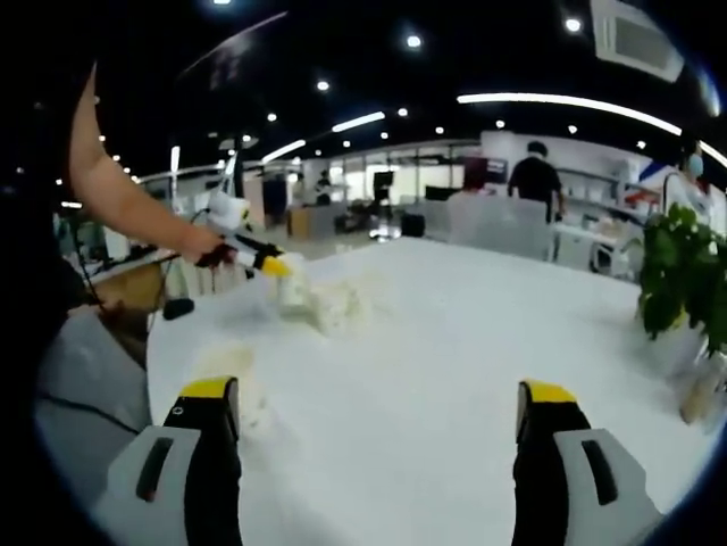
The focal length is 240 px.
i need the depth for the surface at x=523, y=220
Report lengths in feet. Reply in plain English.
The surface at x=523, y=220 sits about 3.0 feet away.
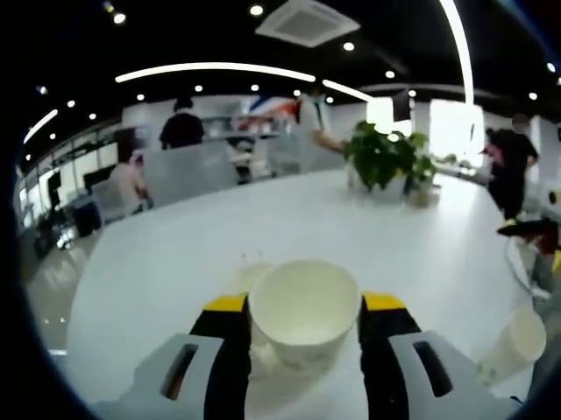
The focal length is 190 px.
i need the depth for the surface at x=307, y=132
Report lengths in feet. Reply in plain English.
The surface at x=307, y=132 sits about 4.4 feet away.
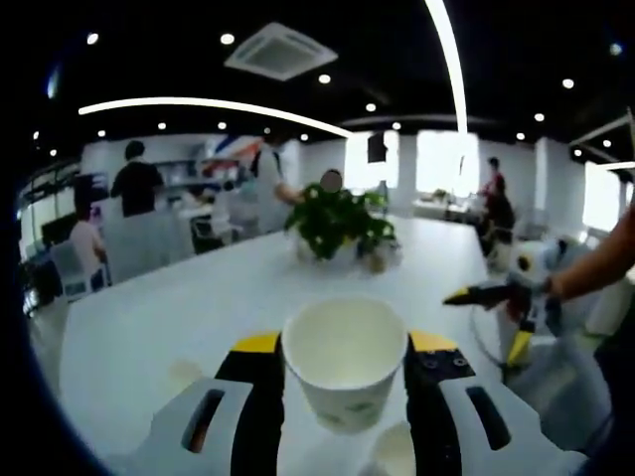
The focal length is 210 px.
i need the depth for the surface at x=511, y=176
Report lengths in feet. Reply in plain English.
The surface at x=511, y=176 sits about 10.4 feet away.
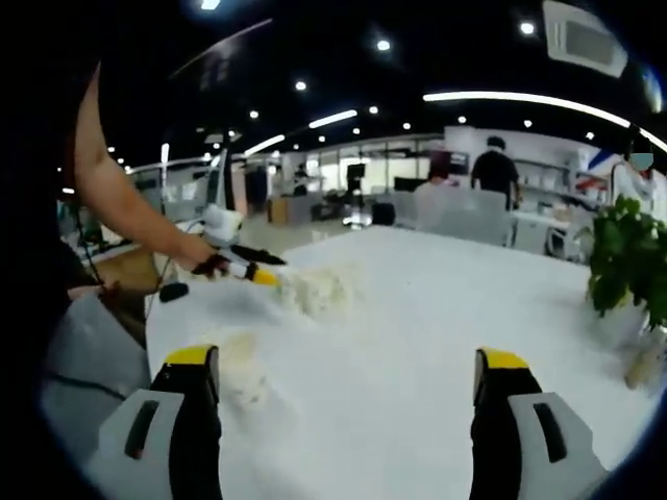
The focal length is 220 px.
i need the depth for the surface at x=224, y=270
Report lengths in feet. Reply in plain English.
The surface at x=224, y=270 sits about 1.2 feet away.
